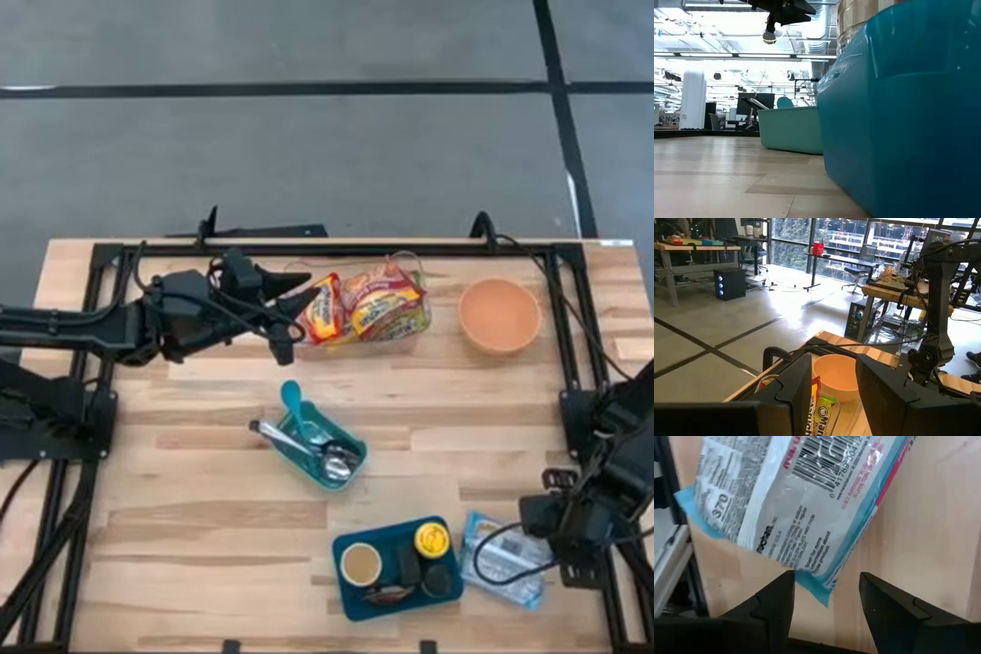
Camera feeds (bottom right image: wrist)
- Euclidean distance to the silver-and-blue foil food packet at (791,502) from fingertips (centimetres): 5
